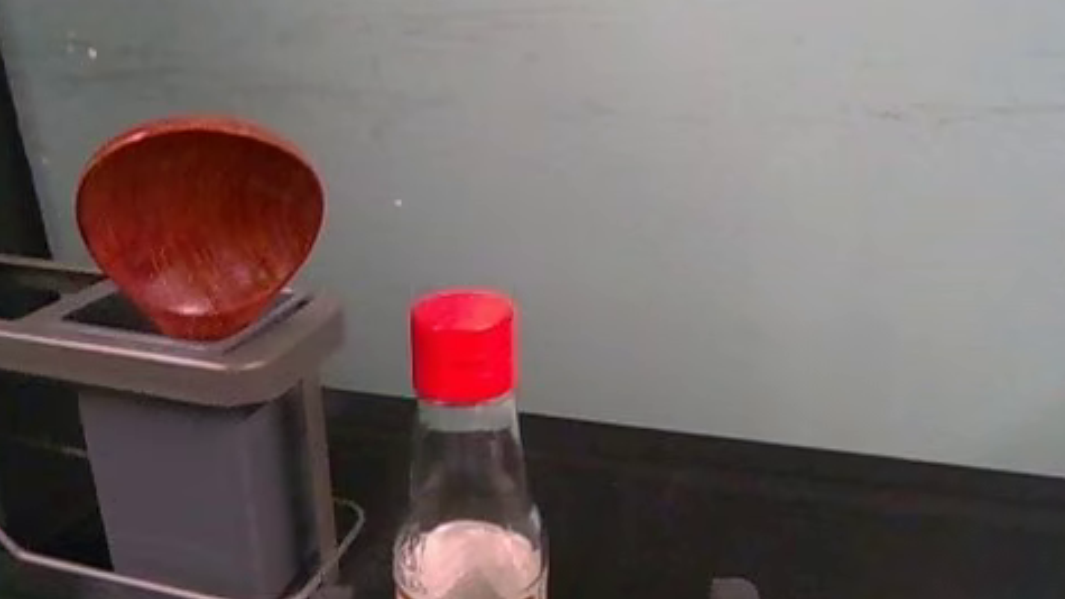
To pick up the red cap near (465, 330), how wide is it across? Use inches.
1.1

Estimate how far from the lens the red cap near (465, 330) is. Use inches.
9.0

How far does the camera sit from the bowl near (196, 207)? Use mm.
224

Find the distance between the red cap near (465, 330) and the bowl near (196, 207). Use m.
0.075

